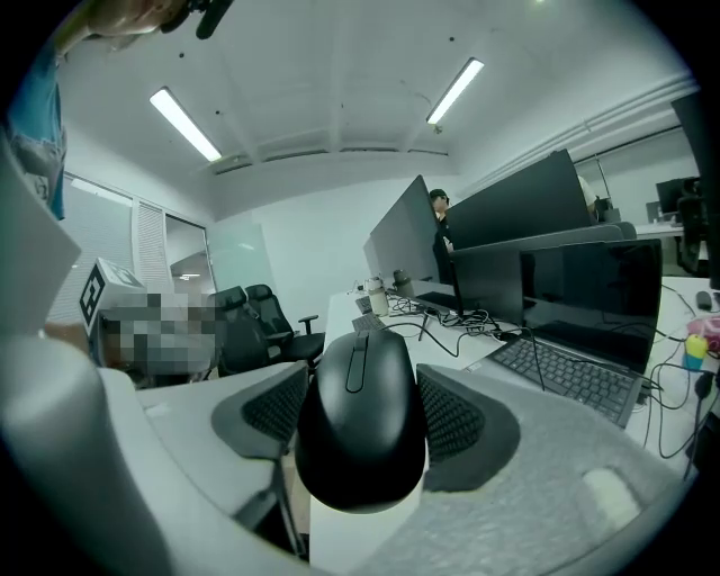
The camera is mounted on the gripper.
Q: Point to a black computer mouse. Write "null" for anything that's not in the picture.
A: (361, 416)
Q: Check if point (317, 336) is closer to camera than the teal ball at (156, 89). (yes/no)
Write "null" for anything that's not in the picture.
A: null
